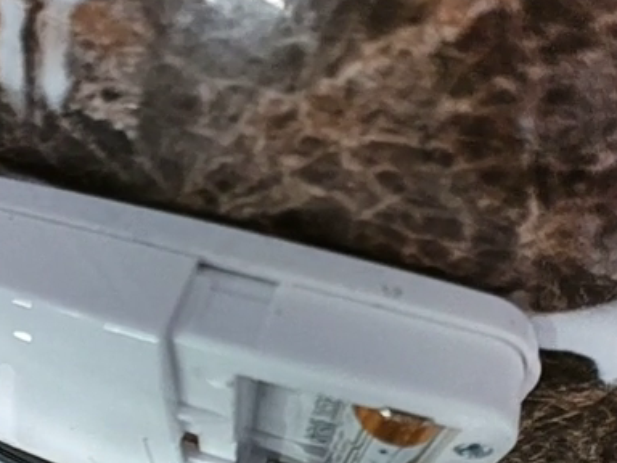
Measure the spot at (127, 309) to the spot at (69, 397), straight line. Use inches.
about 0.8 in
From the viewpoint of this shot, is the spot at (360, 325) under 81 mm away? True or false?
true
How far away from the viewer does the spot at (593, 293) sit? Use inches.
about 2.0 in
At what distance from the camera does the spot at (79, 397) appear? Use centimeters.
about 5.7 cm
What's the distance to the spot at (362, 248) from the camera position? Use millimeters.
about 54 mm
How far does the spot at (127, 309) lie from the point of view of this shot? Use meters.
about 0.046 m
